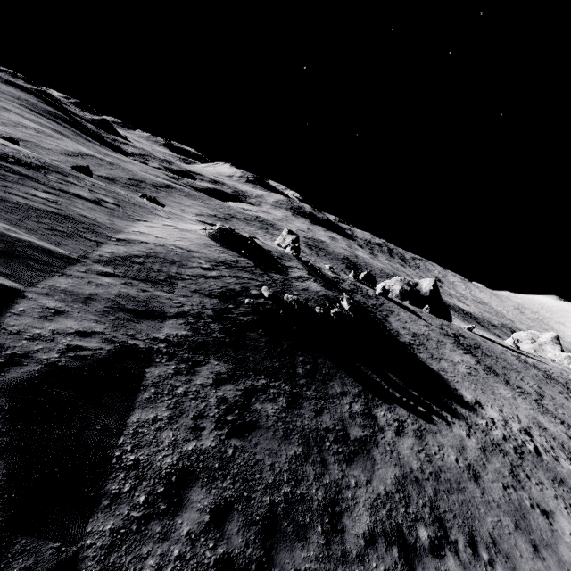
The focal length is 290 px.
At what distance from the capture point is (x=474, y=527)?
9367 millimetres

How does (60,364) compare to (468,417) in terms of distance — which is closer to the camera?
(60,364)

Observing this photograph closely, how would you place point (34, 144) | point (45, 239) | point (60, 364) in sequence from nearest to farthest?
point (60, 364) < point (45, 239) < point (34, 144)

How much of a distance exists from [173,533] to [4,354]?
492cm

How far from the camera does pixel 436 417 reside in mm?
15383

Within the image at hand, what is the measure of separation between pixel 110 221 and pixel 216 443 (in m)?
14.8

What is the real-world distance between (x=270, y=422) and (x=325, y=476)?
2159 mm

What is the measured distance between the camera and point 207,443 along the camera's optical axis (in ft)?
23.1

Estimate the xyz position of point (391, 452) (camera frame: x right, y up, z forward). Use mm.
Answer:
(4053, -6413, 10945)

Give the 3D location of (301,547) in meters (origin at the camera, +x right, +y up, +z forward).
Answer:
(0.33, -5.59, 6.10)

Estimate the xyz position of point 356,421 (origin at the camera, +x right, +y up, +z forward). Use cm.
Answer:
(291, -558, 1171)

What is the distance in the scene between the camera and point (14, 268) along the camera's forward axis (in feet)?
28.7

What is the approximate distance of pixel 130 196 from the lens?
2553cm

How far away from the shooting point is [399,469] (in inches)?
404

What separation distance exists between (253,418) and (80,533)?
4884 mm

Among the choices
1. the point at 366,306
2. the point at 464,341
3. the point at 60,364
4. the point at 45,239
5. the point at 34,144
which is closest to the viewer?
the point at 60,364

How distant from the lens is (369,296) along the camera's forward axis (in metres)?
34.9

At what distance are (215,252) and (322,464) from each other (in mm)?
14474

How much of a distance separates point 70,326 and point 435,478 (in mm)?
13441

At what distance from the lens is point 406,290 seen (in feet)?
178

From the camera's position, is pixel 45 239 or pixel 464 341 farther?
pixel 464 341

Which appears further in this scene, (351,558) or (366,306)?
(366,306)

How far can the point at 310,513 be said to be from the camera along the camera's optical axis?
696 centimetres
